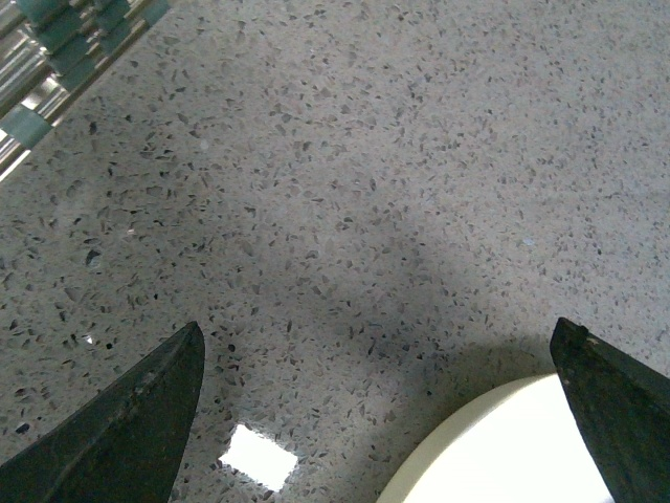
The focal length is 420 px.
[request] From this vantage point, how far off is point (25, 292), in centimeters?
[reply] around 9.7 centimeters
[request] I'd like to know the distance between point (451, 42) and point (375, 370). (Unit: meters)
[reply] around 0.120 meters
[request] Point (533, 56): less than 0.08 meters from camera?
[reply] no
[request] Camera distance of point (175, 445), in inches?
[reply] around 3.3 inches
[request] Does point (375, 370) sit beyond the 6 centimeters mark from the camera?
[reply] yes
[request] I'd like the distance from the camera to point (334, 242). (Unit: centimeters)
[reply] around 12.8 centimeters
